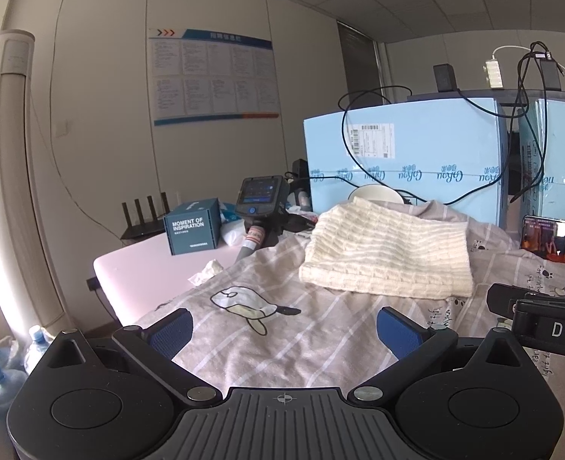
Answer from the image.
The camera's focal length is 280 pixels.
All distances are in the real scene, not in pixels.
I want to know how far the spot at <272, 83> is from the spot at <297, 130>.
=> 1.6 ft
Which is farther out, the spot at <302, 310> or the spot at <80, 236>?
=> the spot at <80, 236>
Estimate depth: the spot at <297, 130>.
=> 8.3 ft
As seen in the photo, which lies farther from the camera: the spot at <87, 292> or the spot at <272, 83>?
=> the spot at <272, 83>
the depth at the spot at <315, 367>?
=> 0.7 ft
what depth is the spot at <247, 271> at
=> 1.3 ft
